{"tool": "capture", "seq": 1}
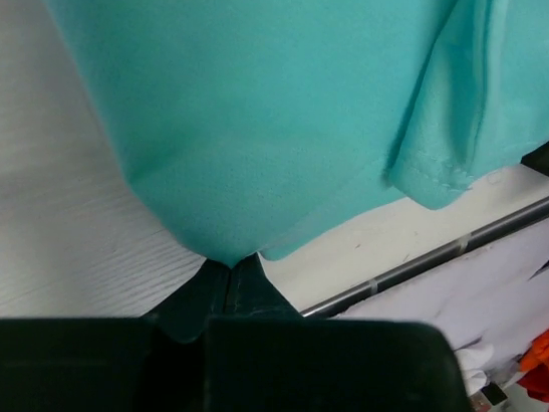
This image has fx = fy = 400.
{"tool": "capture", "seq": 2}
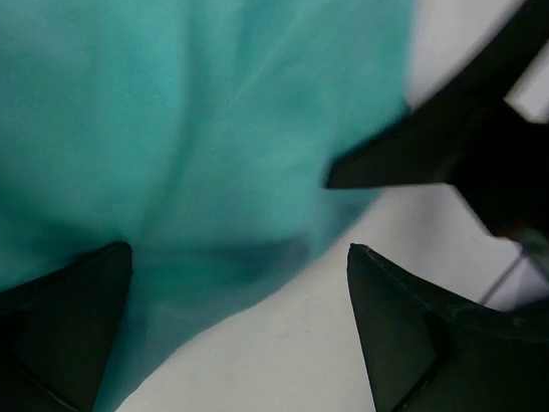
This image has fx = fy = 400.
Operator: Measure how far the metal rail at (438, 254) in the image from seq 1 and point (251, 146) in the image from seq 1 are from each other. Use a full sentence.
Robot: The estimated distance from point (251, 146) in the image from seq 1 to the metal rail at (438, 254) in the image from seq 1 is 16.3 cm.
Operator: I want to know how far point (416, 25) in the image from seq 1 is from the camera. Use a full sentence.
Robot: The range from the camera to point (416, 25) in the image from seq 1 is 12.0 cm.
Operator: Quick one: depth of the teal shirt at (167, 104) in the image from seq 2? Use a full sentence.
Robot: The range from the camera to the teal shirt at (167, 104) in the image from seq 2 is 13.5 cm.
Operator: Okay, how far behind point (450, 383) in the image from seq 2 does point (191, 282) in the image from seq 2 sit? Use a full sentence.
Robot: Relative to the camera, point (191, 282) in the image from seq 2 is deeper than point (450, 383) in the image from seq 2 by 10.0 cm.
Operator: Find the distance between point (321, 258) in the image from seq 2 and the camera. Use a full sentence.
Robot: The camera is separated from point (321, 258) in the image from seq 2 by 24.9 cm.
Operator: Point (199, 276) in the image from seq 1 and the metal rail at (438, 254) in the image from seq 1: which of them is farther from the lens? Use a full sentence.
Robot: Of point (199, 276) in the image from seq 1 and the metal rail at (438, 254) in the image from seq 1, the one farther from the camera is the metal rail at (438, 254) in the image from seq 1.
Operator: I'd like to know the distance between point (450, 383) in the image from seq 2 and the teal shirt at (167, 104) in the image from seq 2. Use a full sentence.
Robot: The segment joining point (450, 383) in the image from seq 2 and the teal shirt at (167, 104) in the image from seq 2 has a length of 11.5 cm.
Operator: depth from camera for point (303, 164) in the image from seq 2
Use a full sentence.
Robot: The distance from the camera to point (303, 164) in the image from seq 2 comes out to 18.5 cm.
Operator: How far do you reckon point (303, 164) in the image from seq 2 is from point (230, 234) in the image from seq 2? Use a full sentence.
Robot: The distance of point (303, 164) in the image from seq 2 from point (230, 234) in the image from seq 2 is about 4.7 cm.
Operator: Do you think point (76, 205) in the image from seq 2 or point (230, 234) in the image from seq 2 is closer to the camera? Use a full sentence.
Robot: Weighing point (76, 205) in the image from seq 2 against point (230, 234) in the image from seq 2 for camera distance, the nearer is point (76, 205) in the image from seq 2.
